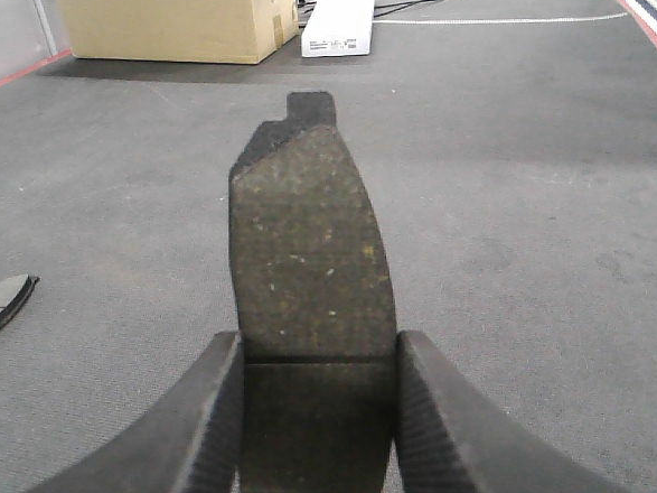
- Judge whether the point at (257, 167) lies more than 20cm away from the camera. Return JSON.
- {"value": false}
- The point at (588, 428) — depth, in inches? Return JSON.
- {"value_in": 15.0}
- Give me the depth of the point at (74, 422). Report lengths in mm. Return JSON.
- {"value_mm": 413}
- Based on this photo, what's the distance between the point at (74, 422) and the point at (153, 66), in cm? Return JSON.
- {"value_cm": 93.7}
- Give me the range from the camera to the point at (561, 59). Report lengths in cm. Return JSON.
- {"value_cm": 103.0}
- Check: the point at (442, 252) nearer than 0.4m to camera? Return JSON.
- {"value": false}
